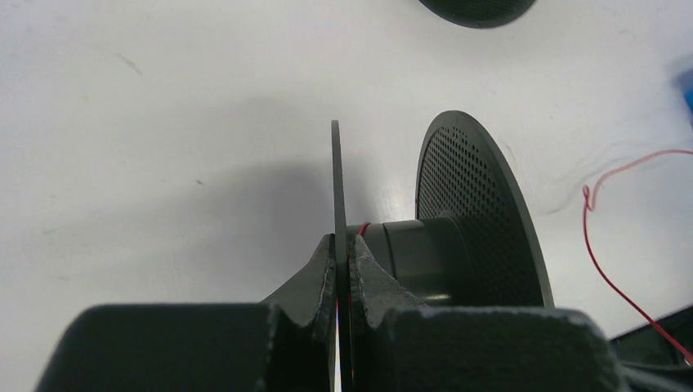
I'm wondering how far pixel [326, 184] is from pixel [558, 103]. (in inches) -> roughly 11.2 in
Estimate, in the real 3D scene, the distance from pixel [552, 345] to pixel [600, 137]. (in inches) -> roughly 18.7 in
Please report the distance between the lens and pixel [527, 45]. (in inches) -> roughly 15.6 in
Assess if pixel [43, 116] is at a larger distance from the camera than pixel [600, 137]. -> no
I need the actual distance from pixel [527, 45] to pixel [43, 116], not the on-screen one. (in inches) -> roughly 19.0 in
